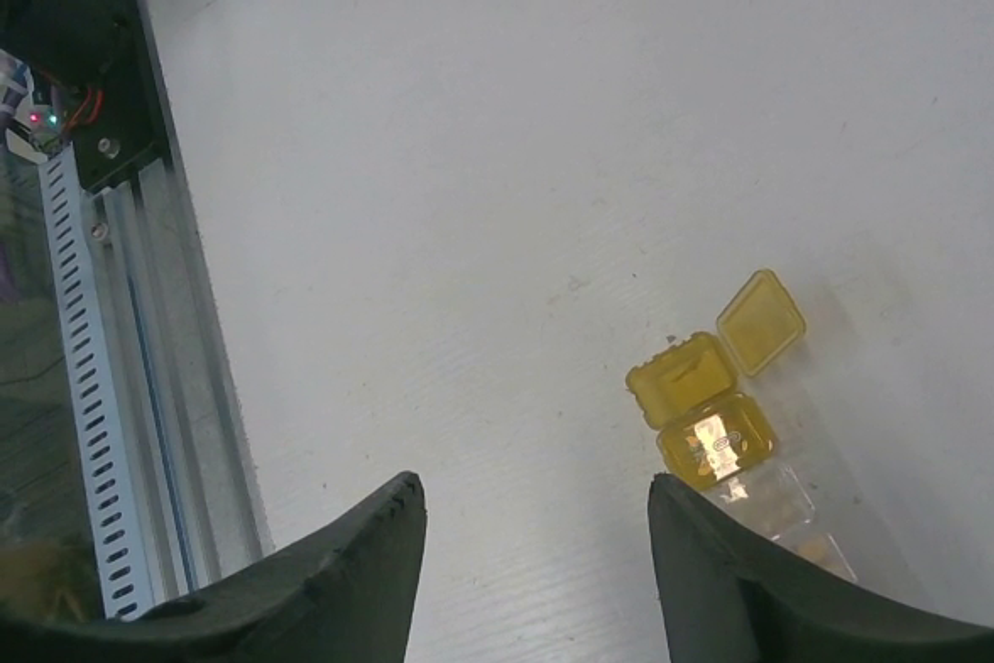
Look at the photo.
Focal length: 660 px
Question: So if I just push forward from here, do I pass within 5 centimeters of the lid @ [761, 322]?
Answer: no

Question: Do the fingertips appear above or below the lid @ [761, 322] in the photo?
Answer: In the photo, the fingertips are below the lid @ [761, 322].

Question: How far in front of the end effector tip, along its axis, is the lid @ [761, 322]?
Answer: 9.8 centimeters in the pointing direction.

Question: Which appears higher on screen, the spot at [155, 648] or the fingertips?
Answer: The fingertips are higher in the image.

